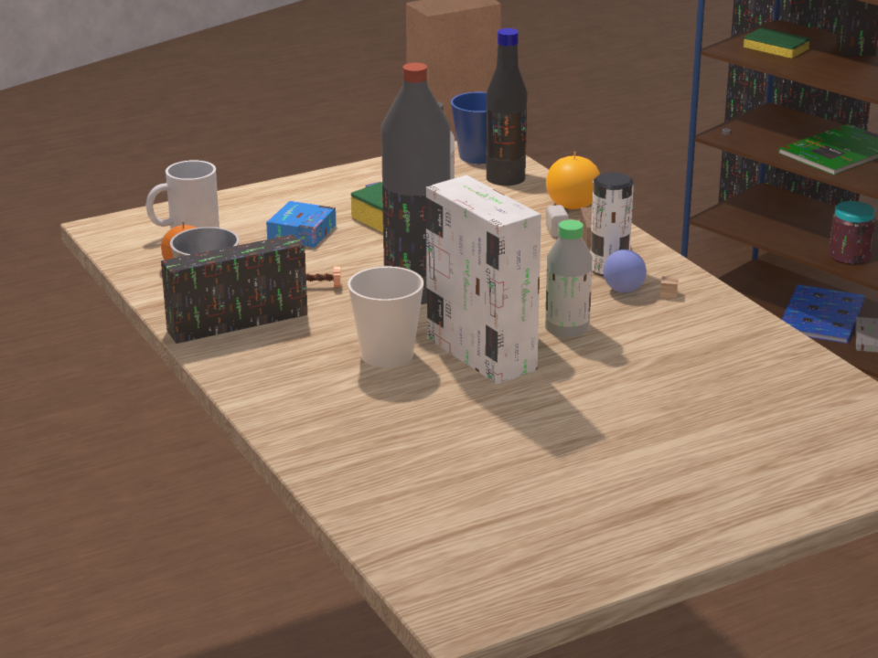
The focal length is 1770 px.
Operator: How far is the charger at (554, 217) from the bottle at (412, 169)?
Robot: Approx. 1.1 feet
Operator: Find the depth of the bottle at (412, 169).
Robot: Approx. 7.3 feet
Operator: the depth at the box at (234, 288)?
Robot: Approx. 7.3 feet
Operator: From the camera, how far is the charger at (554, 217)?
Robot: Approx. 8.1 feet
Operator: What's the z-distance of point (205, 271) from the camera?
Robot: Approx. 7.2 feet
